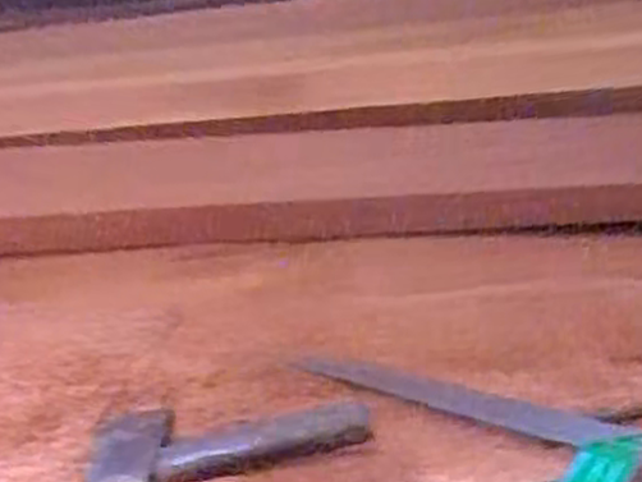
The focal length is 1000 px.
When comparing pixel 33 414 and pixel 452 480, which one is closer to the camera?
pixel 452 480

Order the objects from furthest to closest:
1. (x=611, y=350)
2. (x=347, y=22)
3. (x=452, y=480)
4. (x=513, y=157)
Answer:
(x=347, y=22), (x=513, y=157), (x=611, y=350), (x=452, y=480)

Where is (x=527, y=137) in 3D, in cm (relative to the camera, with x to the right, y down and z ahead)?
(19.6, -9.8, 95.3)

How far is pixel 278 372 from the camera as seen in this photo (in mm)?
824

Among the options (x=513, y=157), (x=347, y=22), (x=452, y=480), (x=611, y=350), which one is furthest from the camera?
(x=347, y=22)

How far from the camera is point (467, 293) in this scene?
2.924ft

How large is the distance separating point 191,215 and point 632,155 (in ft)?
1.390

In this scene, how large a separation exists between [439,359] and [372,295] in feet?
0.318

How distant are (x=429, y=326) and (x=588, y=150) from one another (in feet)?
0.819

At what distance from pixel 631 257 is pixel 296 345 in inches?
12.66

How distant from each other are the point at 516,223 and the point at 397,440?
27.1cm

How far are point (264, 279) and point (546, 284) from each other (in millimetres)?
258

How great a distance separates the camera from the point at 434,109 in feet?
3.344

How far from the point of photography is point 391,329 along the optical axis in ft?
2.832

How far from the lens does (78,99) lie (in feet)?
3.488

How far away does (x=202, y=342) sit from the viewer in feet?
2.856

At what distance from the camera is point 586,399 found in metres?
0.792

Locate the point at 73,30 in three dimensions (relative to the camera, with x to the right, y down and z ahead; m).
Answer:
(-0.260, -0.222, 1.057)

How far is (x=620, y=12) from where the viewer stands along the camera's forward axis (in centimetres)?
101.8

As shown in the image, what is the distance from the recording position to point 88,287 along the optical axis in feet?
3.156

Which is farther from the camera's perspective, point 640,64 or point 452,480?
point 640,64

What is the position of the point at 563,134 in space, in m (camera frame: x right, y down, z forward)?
(0.232, -0.102, 0.962)

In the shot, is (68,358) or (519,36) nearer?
(68,358)
